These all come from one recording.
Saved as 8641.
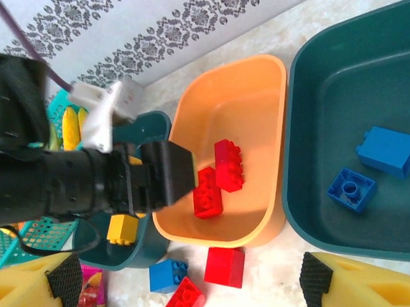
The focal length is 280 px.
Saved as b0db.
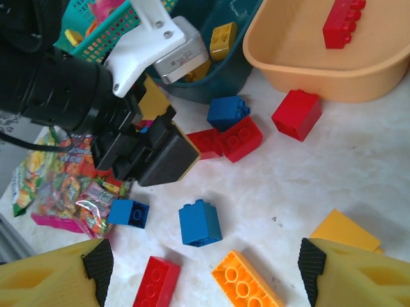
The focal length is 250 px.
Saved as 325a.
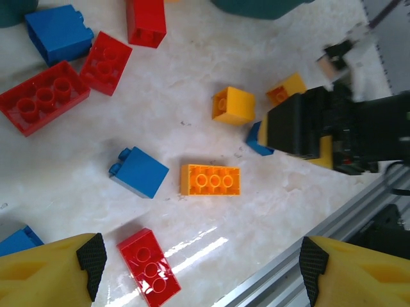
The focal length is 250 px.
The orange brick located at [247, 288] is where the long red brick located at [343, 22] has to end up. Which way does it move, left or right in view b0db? Left
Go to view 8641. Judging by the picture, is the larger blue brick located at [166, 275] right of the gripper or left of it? Left
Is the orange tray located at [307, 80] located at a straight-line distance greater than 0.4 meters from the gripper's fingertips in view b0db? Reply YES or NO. NO
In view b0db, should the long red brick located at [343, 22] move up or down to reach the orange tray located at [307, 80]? Down
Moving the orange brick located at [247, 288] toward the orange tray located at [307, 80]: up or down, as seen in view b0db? Up
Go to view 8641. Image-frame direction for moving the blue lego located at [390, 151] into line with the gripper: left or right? Left
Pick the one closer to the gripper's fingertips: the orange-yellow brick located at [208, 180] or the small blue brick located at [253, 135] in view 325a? The orange-yellow brick
